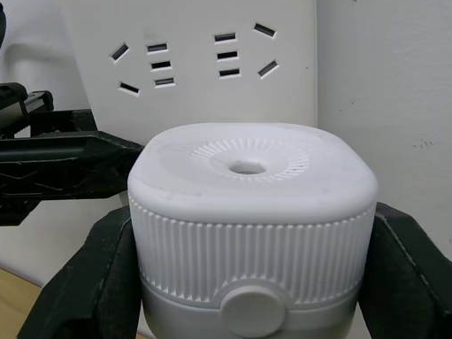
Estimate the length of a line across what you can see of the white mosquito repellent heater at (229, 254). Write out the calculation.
Physical span ≈ 4.9 cm
Opposite edges: (138, 254), (366, 254)
Span in the image = 366 − 138 = 228 px
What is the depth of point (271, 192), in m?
0.07
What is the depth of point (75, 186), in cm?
13.3
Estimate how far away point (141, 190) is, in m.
0.07
